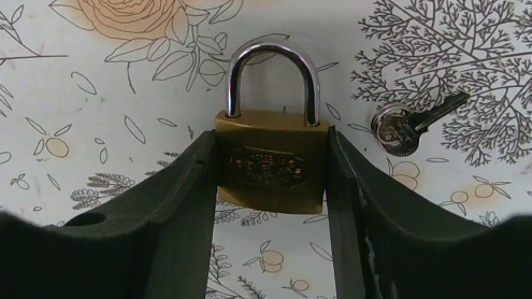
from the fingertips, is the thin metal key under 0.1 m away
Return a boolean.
True

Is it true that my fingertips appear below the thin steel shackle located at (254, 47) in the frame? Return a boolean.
True

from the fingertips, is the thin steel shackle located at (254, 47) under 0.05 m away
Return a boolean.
True

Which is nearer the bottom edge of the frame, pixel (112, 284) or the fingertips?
Pixel (112, 284)

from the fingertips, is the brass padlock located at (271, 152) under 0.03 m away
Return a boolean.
True

